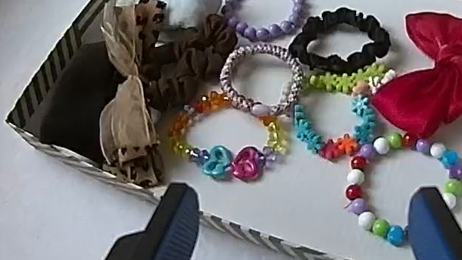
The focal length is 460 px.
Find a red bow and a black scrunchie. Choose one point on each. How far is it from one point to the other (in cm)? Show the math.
Red bow: at (421, 100), depth ≈ 26.5 cm
Black scrunchie: at (321, 23), depth ≈ 33.2 cm
Difference across the image ≈ 7.7 cm
Depth difference = 33.2 − 26.5 = 6.7 cm
Distance = √(difference across the image² + depth difference²) = √(7.7² + 6.7²) = 10.2 cm
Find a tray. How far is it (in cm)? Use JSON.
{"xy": [292, 211], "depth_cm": 25.7}
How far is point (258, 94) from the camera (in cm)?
31.2
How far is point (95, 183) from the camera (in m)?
0.287
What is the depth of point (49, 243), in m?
0.263
